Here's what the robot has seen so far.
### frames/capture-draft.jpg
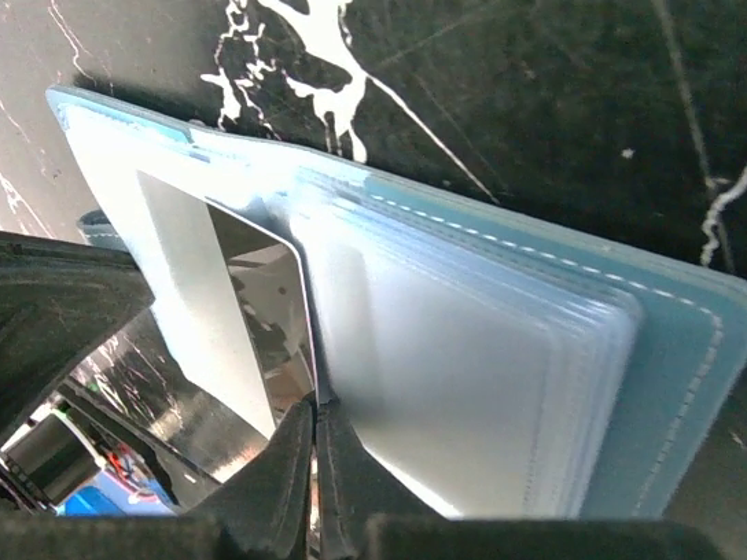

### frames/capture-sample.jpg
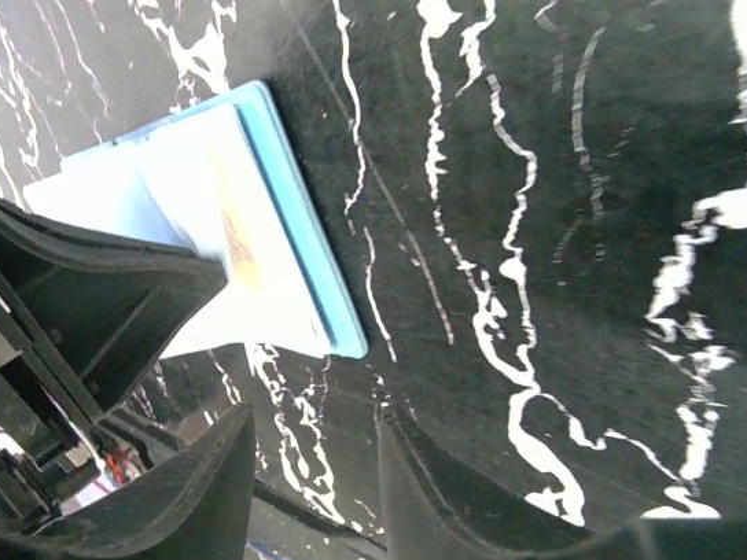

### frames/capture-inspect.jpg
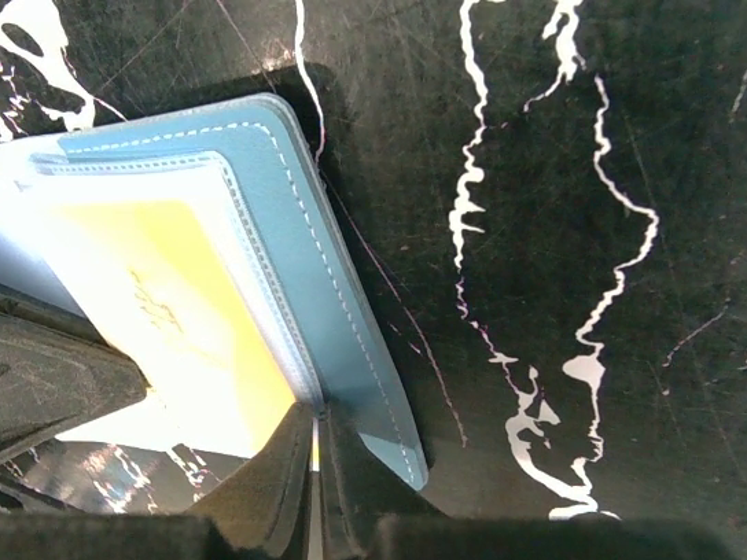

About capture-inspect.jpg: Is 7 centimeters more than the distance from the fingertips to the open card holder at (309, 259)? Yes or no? Yes.
